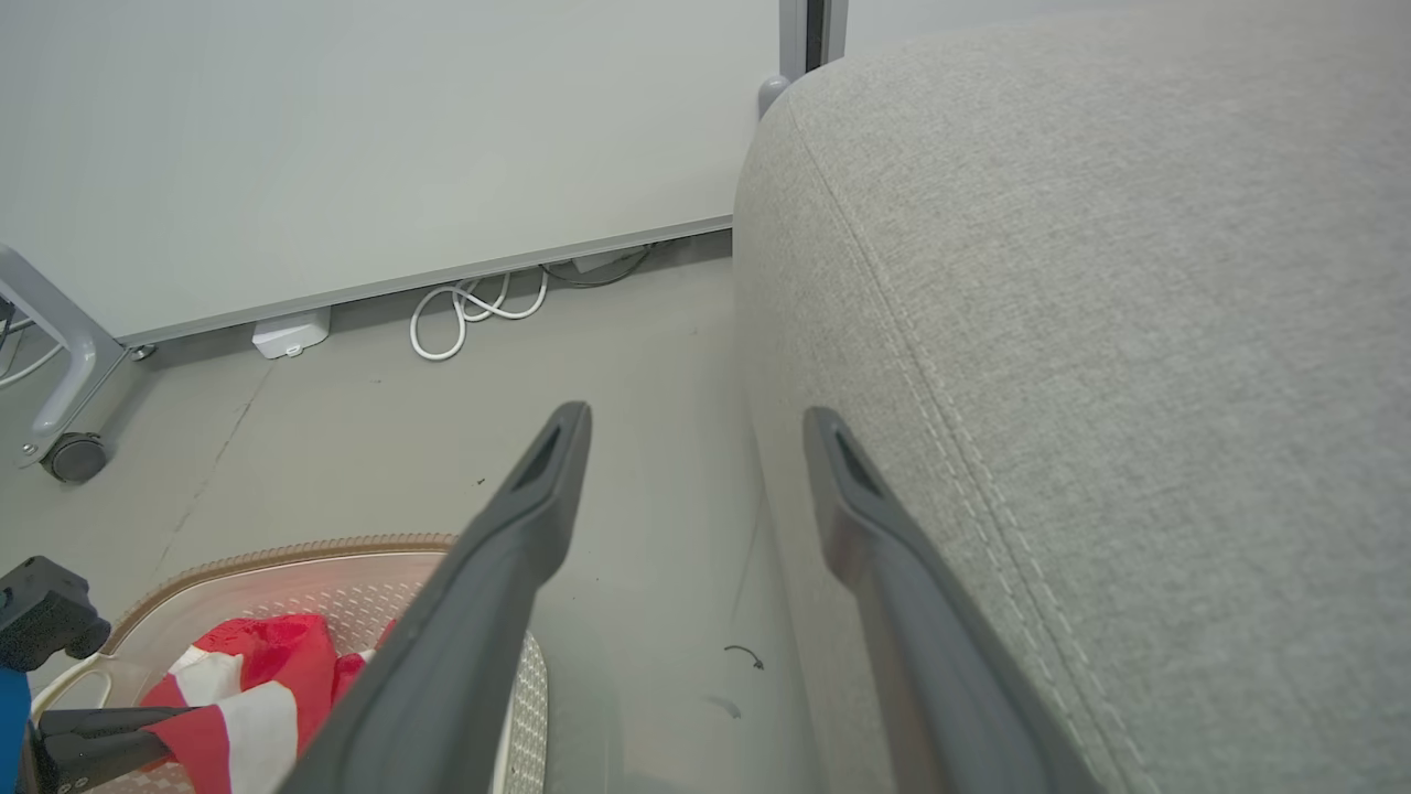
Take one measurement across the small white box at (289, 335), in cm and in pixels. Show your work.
Real size ≈ 10.0 cm
Edge pixels: (253, 343), (328, 327)
Apparent size = √((328 − 253)² + (343 − 327)²) = 77 px
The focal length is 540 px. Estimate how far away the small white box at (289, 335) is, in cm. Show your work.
Depth = focal length × real size ÷ apparent size = 540 × 10.0 ÷ 77 = 70.1 cm
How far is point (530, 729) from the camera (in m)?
0.342
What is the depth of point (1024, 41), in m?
0.287
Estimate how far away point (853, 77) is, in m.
0.309
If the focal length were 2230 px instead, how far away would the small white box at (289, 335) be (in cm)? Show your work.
Depth = focal length × real size ÷ apparent size = 2230 × 10.0 ÷ 77 = 289.6 cm
